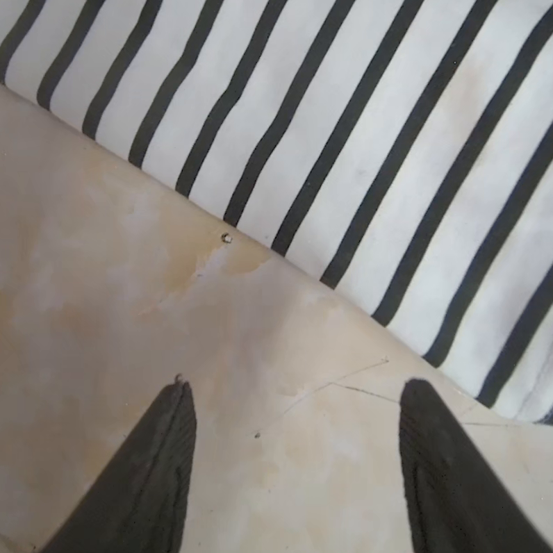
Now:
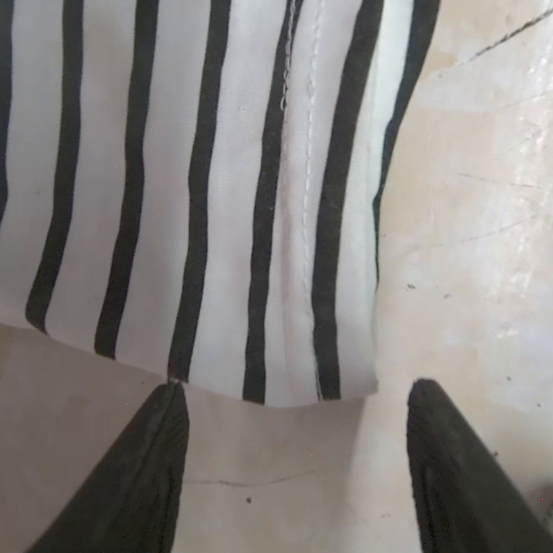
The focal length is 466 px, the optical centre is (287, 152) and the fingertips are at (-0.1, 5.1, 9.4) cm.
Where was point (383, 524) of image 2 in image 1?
[550, 487]
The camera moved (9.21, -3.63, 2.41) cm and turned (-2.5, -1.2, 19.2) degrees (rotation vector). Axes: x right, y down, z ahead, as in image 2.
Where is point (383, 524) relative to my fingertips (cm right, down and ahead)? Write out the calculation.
Same point in image 1: (550, 487)
Lens distortion: small
Without the rotation = (550, 487) rotated by (2.5, 1.2, -19.2) degrees = (648, 358)
Parallax in x = 648 − 383 = 265 px
Pixels from centre = 648 − 287 = 361 px
Depth = (focal length × move right − pixels from centre × move ahead) / parallax = (466 × 9.21 − 361 × 2.41) / 265 = (4291.86 − 870.01) / 265 = 3421.85 / 265 = 12.9 cm
Right of the camera ≈ 2.7 cm
Down from the camera ≈ 9.6 cm
From the fingertips = (right, down, depth) − fingertips = (2.7, 9.6, 12.9) − (-0.1, 5.1, 9.4) = (2.8, 4.5, 3.5) cm
Is that point where the fingertips would close? no
